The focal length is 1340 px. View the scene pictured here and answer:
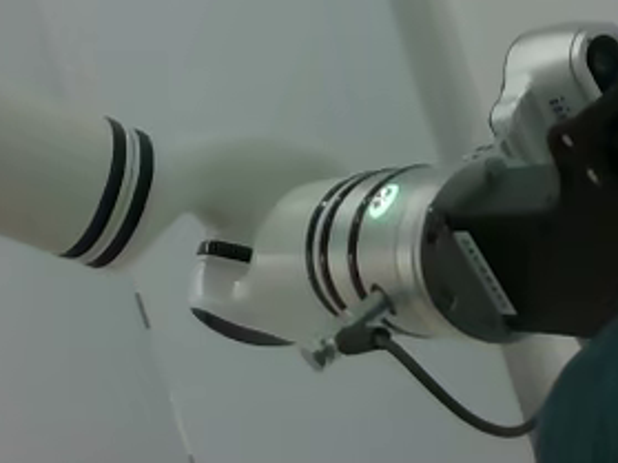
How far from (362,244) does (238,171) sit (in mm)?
87

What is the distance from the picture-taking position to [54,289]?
55.90 inches

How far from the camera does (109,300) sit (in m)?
1.418

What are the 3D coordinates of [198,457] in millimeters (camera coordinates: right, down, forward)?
(-117, 238, 1413)

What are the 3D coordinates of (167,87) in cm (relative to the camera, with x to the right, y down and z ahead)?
(-14.4, -14.6, 136.3)

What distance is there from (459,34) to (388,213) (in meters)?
0.815

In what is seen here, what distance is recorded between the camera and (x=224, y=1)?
1.349 metres

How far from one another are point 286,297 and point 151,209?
68 millimetres

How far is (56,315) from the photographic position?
1424 mm

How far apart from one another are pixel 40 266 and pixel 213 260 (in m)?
0.870

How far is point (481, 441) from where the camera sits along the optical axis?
1383 millimetres

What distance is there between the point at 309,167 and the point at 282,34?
793 millimetres

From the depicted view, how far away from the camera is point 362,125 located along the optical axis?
1.352m

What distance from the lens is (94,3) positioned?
1.359 metres

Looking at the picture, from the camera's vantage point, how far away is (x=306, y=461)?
1.403 metres

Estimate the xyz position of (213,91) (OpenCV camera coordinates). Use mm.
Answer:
(-96, -141, 1360)

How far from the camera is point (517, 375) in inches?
54.17

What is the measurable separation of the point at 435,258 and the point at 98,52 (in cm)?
95.1
